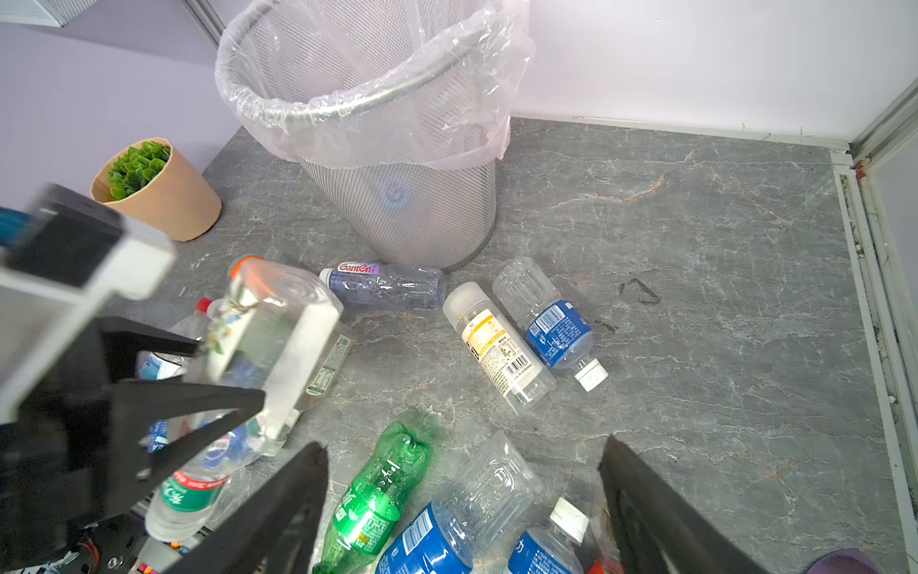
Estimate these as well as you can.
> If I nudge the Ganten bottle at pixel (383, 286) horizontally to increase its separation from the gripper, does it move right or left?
left
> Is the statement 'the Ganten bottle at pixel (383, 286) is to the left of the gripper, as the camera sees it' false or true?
true
